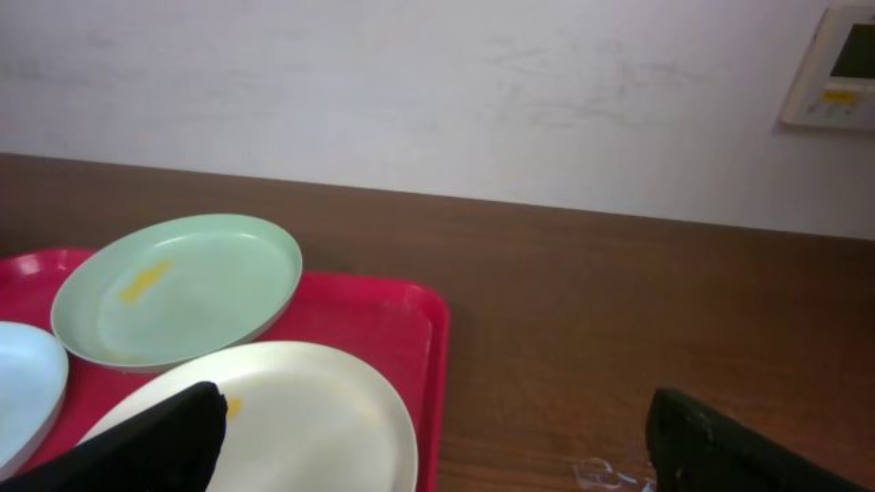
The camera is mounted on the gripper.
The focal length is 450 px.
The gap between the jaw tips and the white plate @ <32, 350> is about 36cm.
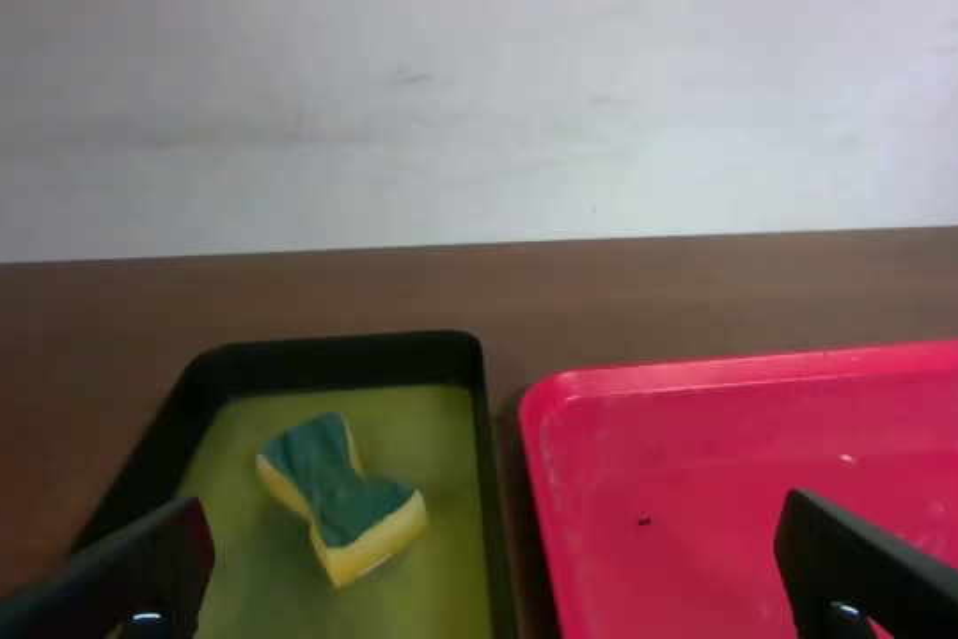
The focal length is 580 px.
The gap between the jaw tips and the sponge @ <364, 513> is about 20cm.
